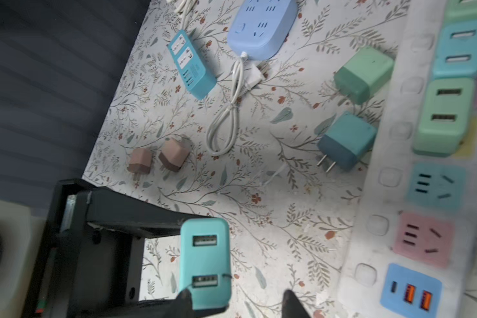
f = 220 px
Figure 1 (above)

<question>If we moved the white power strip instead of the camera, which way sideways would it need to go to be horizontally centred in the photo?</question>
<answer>left</answer>
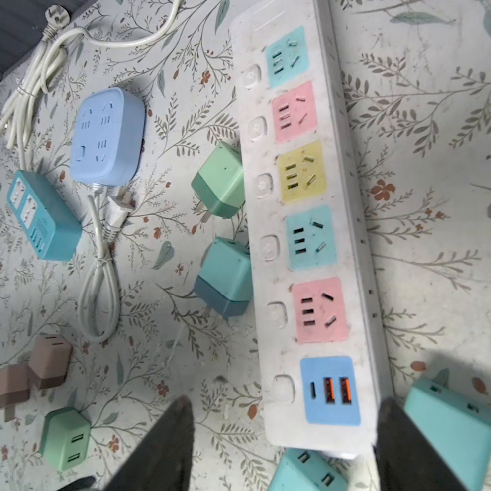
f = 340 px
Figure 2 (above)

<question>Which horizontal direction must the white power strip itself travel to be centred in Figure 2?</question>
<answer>left</answer>
